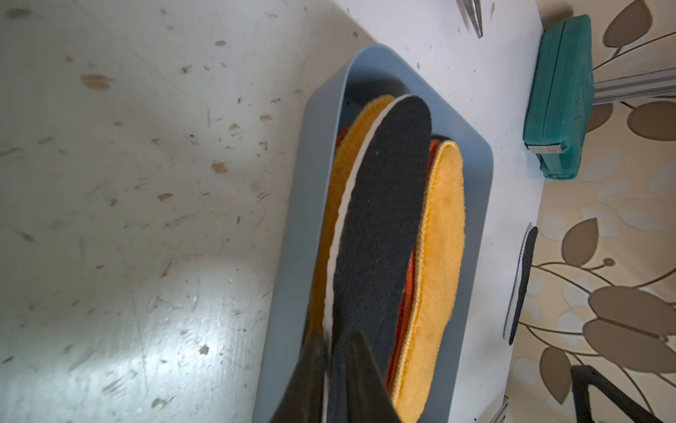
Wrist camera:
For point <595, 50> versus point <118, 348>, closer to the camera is point <118, 348>.
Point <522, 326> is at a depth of 60.2 cm.
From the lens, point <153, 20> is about 8.6 cm away.
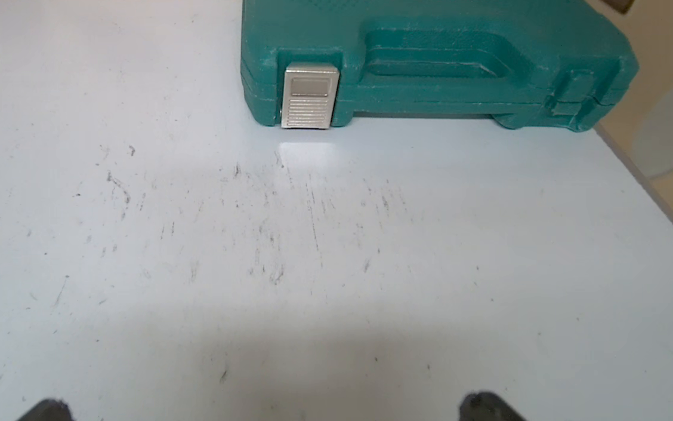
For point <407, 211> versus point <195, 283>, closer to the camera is point <195, 283>.
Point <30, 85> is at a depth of 25.6 cm.
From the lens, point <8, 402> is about 14.2 cm away.
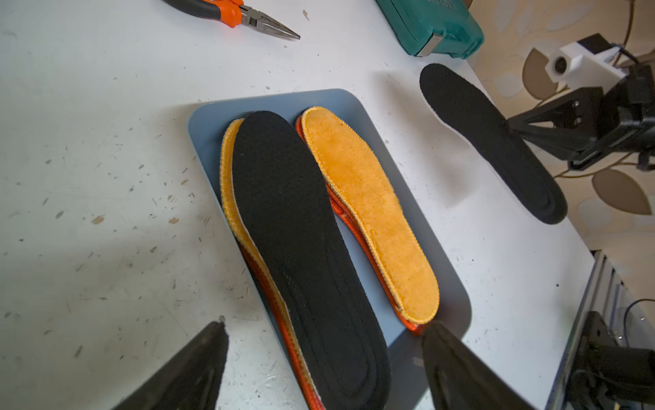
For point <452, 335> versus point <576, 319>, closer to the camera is point <452, 335>.
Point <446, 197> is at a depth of 34.3 cm.
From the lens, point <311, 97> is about 24.5 cm away.
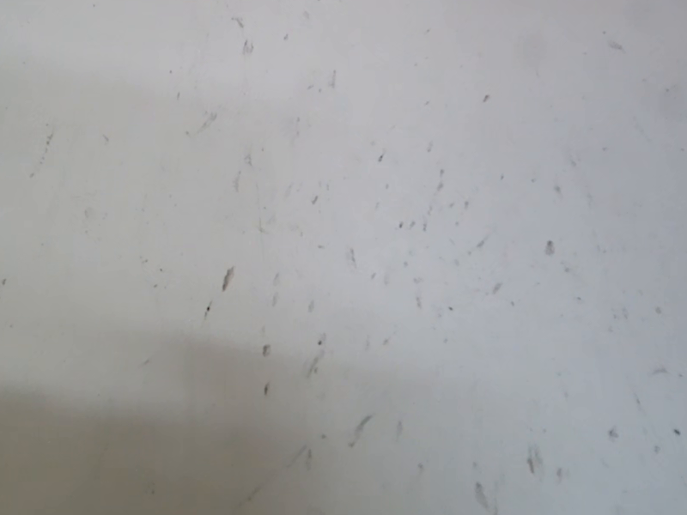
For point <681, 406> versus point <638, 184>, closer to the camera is point <681, 406>.
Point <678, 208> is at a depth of 23.7 cm.
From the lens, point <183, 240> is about 17.6 cm away.
